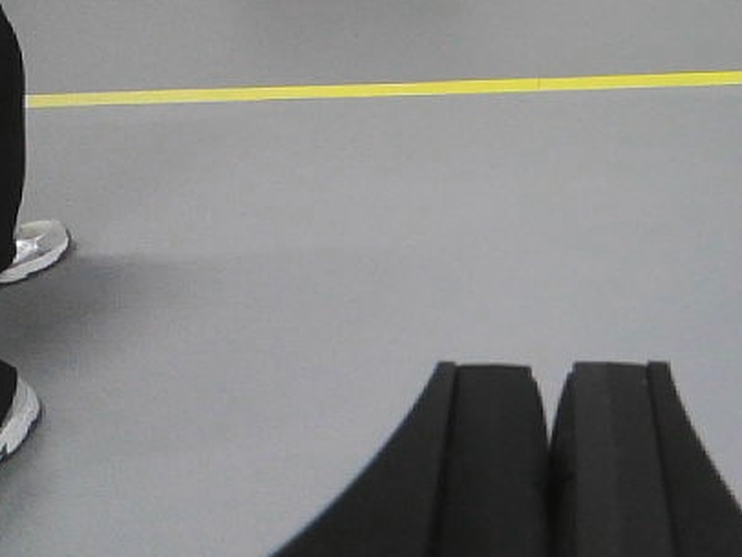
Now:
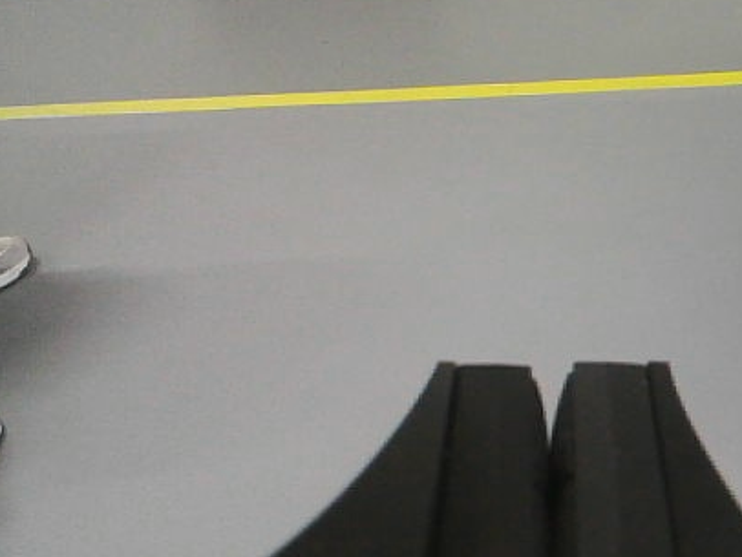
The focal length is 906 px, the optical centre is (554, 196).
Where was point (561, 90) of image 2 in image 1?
[589, 86]
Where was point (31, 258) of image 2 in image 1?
[70, 242]
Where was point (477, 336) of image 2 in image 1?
[504, 327]
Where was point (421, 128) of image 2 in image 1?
[449, 122]
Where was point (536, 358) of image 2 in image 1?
[561, 350]
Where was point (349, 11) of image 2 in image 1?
[380, 6]
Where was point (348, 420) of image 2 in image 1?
[375, 407]
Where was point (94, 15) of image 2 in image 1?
[129, 6]
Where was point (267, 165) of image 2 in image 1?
[298, 155]
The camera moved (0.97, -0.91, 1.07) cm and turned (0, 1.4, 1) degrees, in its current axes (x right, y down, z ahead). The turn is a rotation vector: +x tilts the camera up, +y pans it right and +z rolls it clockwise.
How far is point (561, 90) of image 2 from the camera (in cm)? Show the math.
Same point in image 1: (589, 86)
Lens distortion: small
Without the rotation = (589, 86) rotated by (0, -1.4, -1) degrees = (565, 86)
Parallax in x = 565 − 561 = 4 px, too small to triangulate
Depth ≈ 192.2 cm
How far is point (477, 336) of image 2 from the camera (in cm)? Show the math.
Same point in image 1: (504, 327)
Lens distortion: small
Without the rotation = (504, 327) rotated by (0, -1.4, -1) degrees = (484, 328)
Parallax in y = 328 − 336 = -8 px, too small to triangulate
Depth ≈ 135.2 cm
